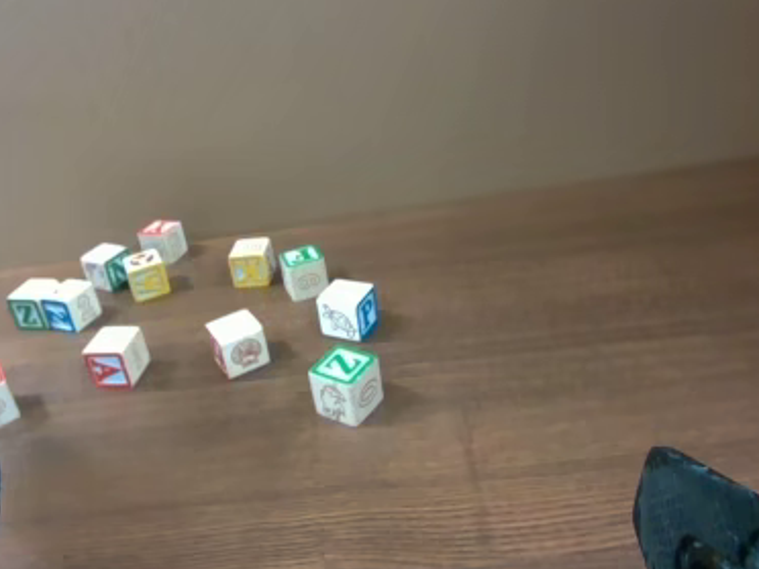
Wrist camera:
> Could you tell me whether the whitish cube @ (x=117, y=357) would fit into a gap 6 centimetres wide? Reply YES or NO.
YES
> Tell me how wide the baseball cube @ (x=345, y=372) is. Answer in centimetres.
Close to 3.8 centimetres.
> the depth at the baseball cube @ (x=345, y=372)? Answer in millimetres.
Around 373 millimetres.
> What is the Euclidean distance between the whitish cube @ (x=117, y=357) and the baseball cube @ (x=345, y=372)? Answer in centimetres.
Around 15.8 centimetres, point to point.
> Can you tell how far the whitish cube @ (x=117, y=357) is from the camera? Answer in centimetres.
43.1 centimetres from the camera.
